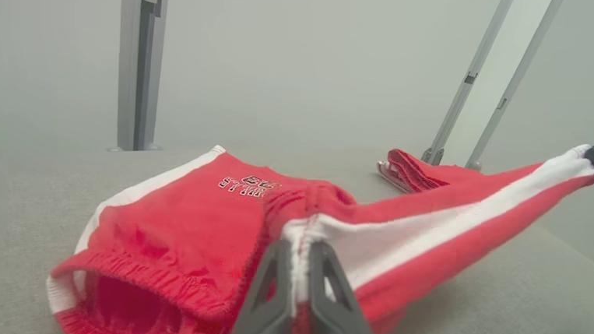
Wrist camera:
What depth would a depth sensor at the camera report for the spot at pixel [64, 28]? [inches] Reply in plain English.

From where the picture was taken, the spot at pixel [64, 28] is about 23.6 inches away.

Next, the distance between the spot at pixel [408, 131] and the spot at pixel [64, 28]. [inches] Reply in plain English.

Measured in 3D, the distance from the spot at pixel [408, 131] to the spot at pixel [64, 28] is 37.3 inches.

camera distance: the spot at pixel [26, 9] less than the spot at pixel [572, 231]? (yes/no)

Yes.

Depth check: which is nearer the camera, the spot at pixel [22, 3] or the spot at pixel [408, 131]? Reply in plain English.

Between the spot at pixel [22, 3] and the spot at pixel [408, 131], the one more in the foreground is the spot at pixel [22, 3].

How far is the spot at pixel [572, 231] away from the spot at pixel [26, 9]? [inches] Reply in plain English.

The estimated distance from the spot at pixel [26, 9] to the spot at pixel [572, 231] is 50.5 inches.

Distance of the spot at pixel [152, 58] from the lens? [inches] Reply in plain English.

Looking through the camera, the spot at pixel [152, 58] is about 27.6 inches away.

